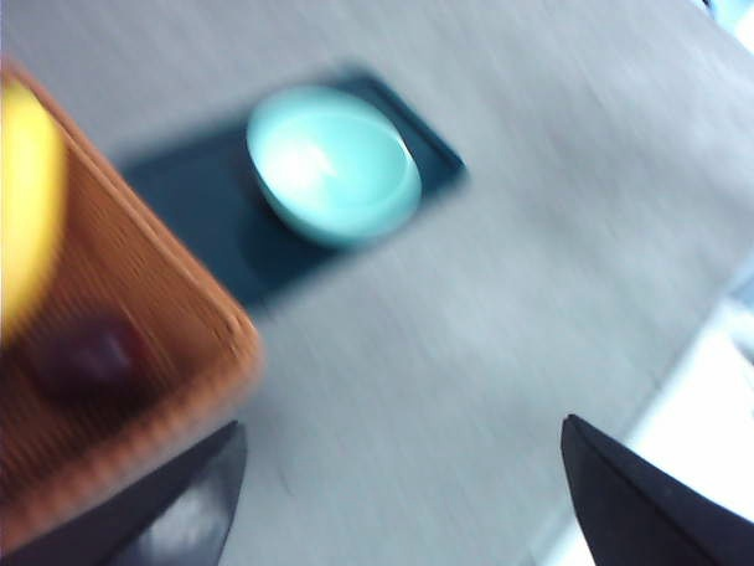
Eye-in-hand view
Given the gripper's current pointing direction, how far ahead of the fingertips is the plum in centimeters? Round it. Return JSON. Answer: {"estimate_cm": 16}
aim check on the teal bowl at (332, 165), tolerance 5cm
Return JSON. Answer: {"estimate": false}
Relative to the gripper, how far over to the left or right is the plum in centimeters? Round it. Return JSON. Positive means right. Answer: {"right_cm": -17}
